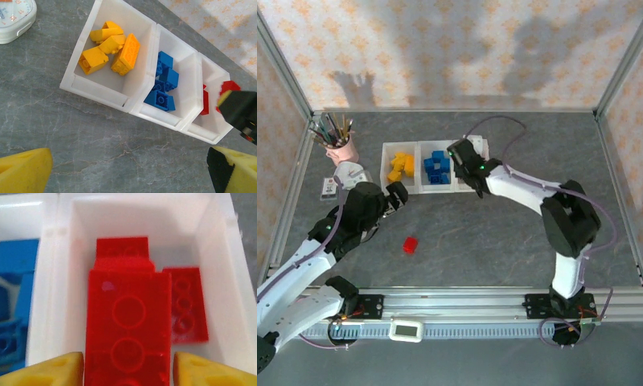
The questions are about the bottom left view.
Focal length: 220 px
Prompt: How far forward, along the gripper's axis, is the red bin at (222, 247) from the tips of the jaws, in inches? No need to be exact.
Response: 3 in

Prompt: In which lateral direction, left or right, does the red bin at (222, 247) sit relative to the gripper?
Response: right

